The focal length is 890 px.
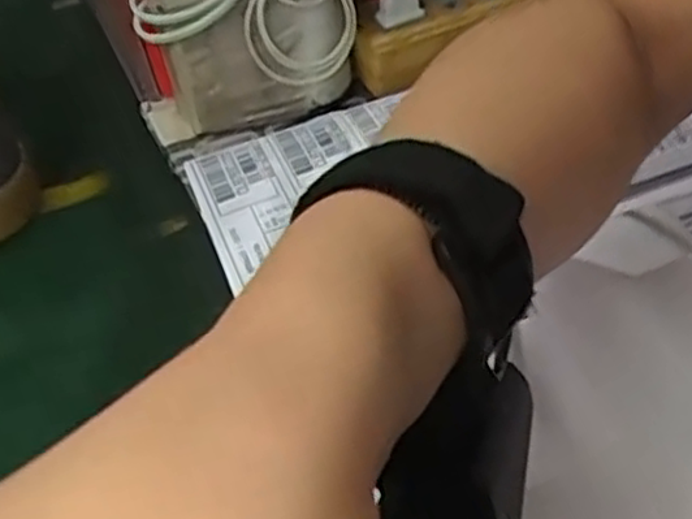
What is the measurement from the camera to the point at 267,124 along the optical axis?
0.490 meters

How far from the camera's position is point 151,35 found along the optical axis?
0.458 meters

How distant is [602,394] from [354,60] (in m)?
0.251

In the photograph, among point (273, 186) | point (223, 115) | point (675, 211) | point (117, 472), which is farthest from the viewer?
point (223, 115)

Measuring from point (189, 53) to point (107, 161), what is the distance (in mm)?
95

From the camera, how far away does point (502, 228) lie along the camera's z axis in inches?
7.71

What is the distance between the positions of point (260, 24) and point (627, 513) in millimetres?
295

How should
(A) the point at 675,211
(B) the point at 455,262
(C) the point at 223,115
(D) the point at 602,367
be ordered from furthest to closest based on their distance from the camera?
(C) the point at 223,115 > (A) the point at 675,211 > (D) the point at 602,367 > (B) the point at 455,262

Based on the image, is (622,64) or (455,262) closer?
(455,262)

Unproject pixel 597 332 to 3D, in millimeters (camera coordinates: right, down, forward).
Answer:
(92, 27, 320)

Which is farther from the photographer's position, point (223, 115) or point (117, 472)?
point (223, 115)

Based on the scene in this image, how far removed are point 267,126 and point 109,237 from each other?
10.3 cm

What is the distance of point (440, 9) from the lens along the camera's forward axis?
49.4 cm

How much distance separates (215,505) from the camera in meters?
0.115

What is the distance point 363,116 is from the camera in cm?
45.8

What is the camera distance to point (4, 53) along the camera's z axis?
0.681 m

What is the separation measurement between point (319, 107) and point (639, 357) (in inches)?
9.34

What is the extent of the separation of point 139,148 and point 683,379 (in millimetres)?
331

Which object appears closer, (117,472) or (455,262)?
(117,472)

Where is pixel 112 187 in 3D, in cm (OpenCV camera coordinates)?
(-12.9, -3.9, 50.7)

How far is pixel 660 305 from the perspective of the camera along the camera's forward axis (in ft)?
1.079

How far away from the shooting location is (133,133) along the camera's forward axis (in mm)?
521

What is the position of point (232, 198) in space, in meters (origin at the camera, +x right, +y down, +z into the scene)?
(-0.054, -0.029, 0.431)
